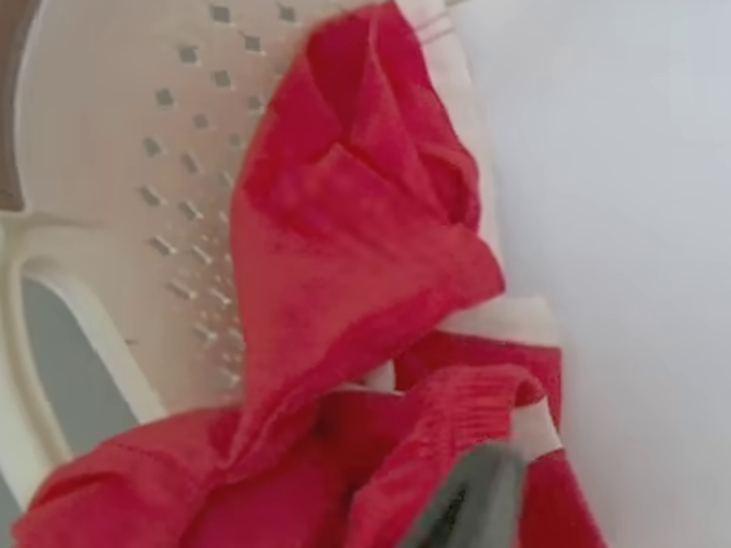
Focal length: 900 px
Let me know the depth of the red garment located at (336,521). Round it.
21 cm
